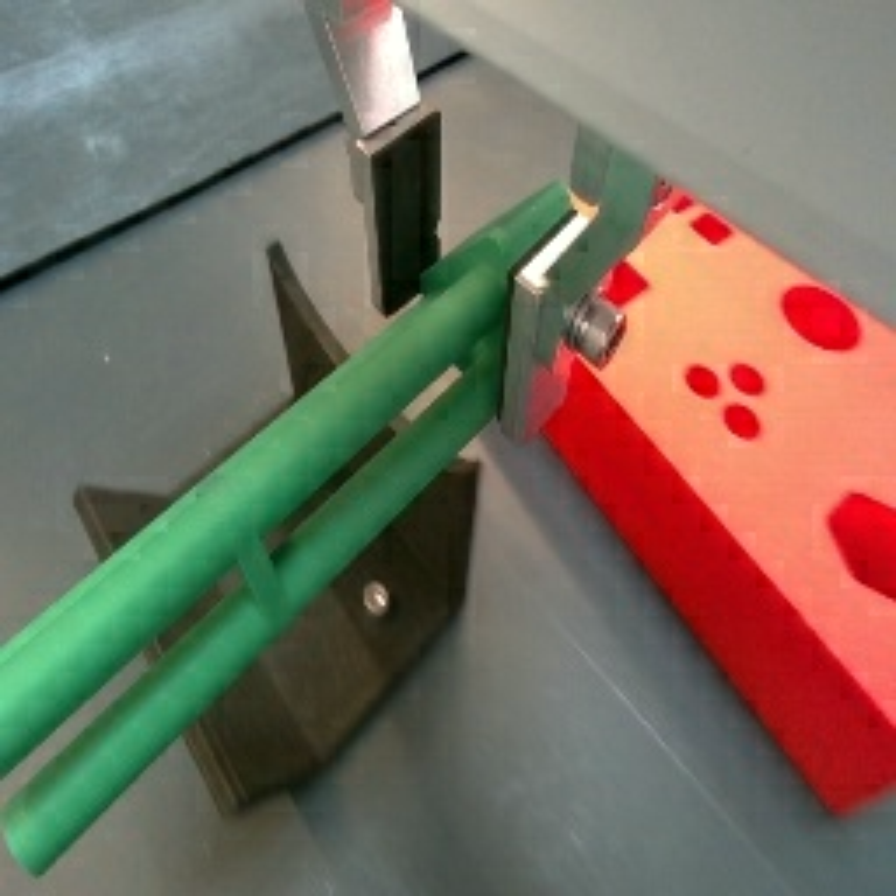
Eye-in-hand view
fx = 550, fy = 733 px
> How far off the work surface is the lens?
The camera is at 216 mm.
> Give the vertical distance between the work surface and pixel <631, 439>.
It's 43 mm up.
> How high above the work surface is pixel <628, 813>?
It's 0 mm up.
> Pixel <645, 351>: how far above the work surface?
It's 50 mm up.
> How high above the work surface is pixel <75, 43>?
Its height is 62 mm.
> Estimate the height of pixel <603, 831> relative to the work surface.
It's 0 mm up.
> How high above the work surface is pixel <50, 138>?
Its height is 38 mm.
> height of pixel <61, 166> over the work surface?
It's 30 mm up.
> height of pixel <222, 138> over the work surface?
It's 17 mm up.
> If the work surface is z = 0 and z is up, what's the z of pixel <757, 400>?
It's 50 mm up.
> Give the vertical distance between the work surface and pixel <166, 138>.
Its height is 24 mm.
